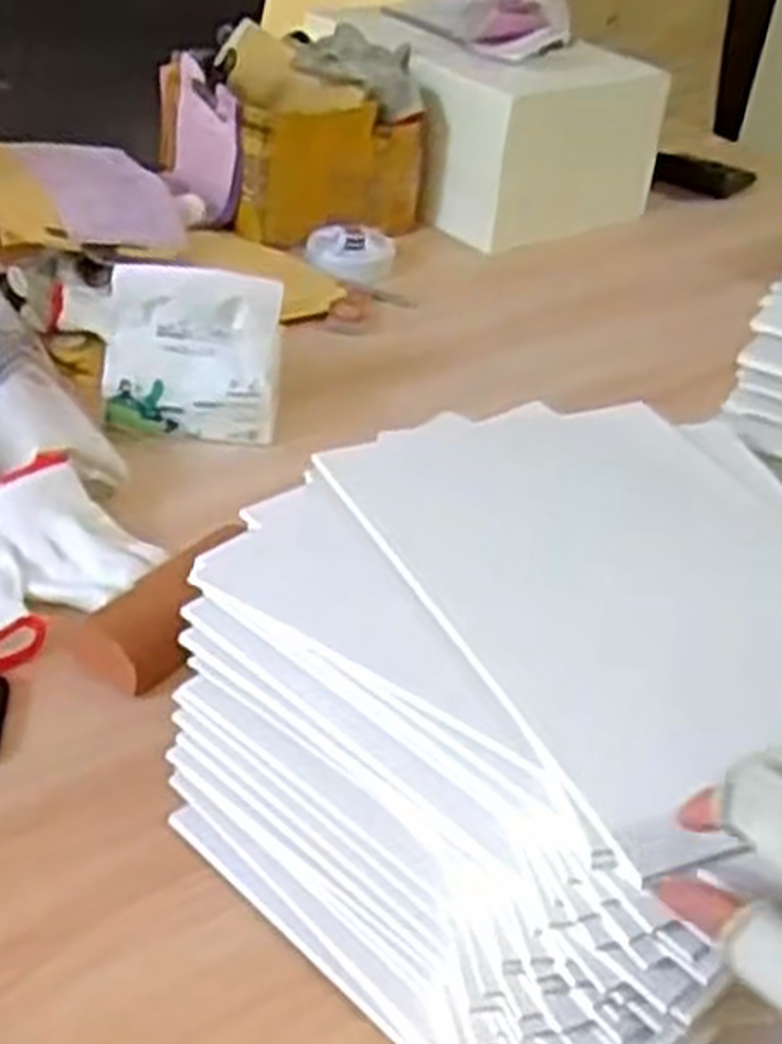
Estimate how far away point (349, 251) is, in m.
1.31
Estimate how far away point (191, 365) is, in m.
1.01
